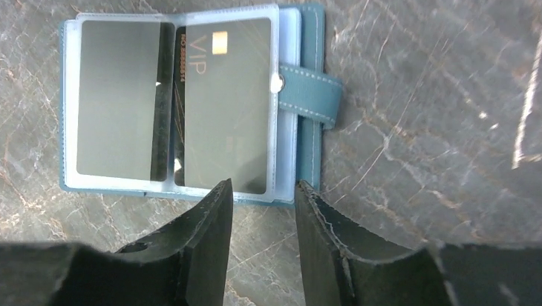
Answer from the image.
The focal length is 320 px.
[request] How far is the surface at (447, 181) from the open card holder at pixel (311, 94)? Report lengths in cm. Roughly is fine.
[reply] about 8cm
[request] From the surface at (425, 50), how far is the surface at (227, 162)? Report lengths in cm. Roughly is fine.
[reply] about 11cm
[request] How far from the camera would you say the surface at (425, 50) is? Report lengths in cm. Roughly is fine.
[reply] about 15cm
